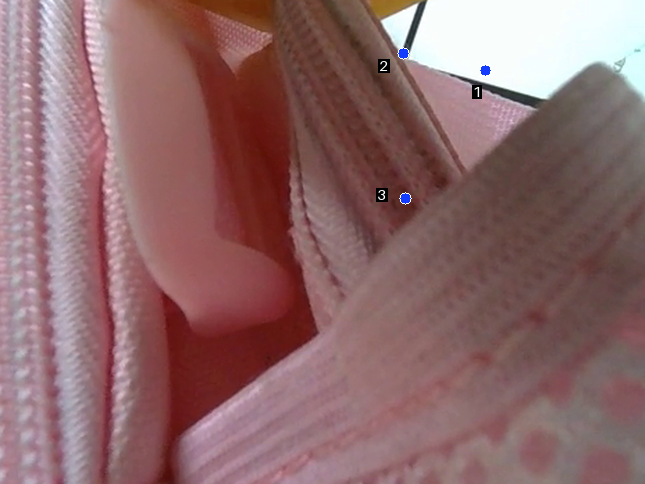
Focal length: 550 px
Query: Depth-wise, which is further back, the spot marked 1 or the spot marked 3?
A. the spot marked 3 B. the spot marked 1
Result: B
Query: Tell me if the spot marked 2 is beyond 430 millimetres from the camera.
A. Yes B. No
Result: B
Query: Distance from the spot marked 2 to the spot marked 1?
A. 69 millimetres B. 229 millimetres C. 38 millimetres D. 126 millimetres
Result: C
